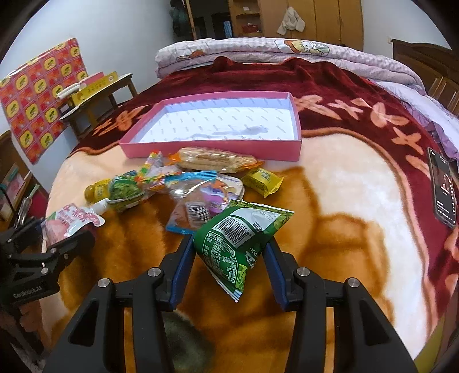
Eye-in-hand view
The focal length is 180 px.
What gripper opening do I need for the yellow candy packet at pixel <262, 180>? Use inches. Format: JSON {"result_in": 0.9}
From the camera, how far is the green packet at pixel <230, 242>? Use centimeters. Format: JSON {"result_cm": 10.0}
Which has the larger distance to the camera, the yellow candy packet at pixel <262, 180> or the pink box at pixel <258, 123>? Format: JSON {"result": "pink box"}
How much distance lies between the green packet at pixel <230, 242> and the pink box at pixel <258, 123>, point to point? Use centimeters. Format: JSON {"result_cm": 23.0}
